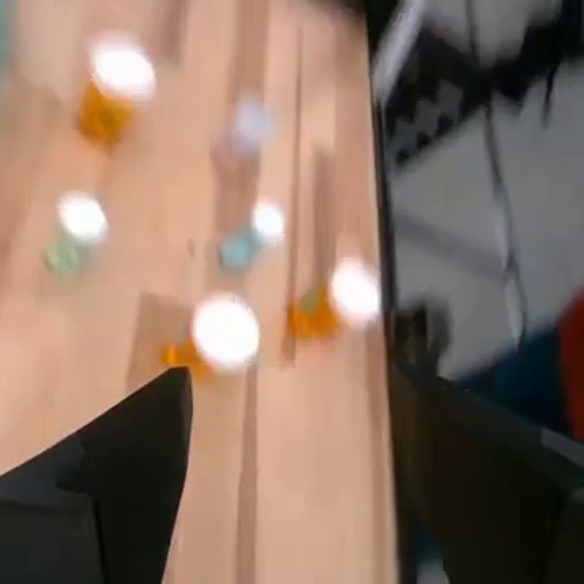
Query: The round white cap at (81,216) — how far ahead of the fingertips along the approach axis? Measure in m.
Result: 0.212 metres
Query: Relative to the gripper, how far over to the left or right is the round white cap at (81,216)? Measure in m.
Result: 0.105 metres to the left
